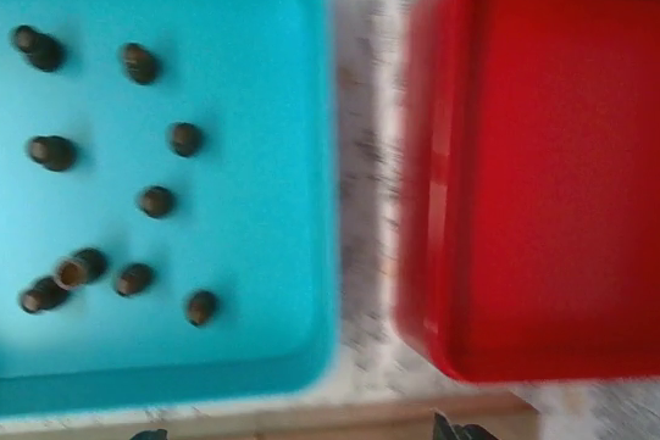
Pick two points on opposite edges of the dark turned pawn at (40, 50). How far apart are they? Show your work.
Physical size ≈ 2.4 cm
Opposite edges: (13, 37), (63, 62)
Size in pixels = √((63 - 13)² + (62 - 37)²) = 56 px
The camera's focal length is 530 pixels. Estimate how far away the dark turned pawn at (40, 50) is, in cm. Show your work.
Distance from the camera = focal length × physical size / size in pixels = 530 × 2.4 / 56 = 22.7 cm
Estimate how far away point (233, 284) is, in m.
0.26
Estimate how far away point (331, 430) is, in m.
0.25
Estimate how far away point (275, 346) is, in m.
0.26
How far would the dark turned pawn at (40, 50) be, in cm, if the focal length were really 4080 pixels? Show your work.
Distance from the camera = focal length × physical size / size in pixels = 4080 × 2.4 / 56 = 174.9 cm
